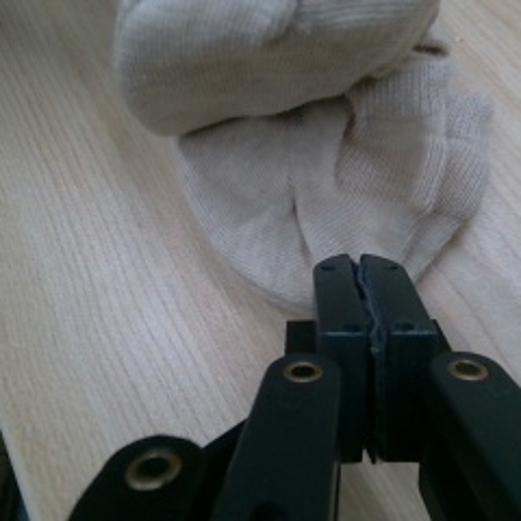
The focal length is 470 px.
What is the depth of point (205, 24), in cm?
9.0
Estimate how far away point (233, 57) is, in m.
0.093
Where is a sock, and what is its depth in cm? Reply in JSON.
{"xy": [344, 185], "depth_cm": 10.9}
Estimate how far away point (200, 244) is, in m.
0.125
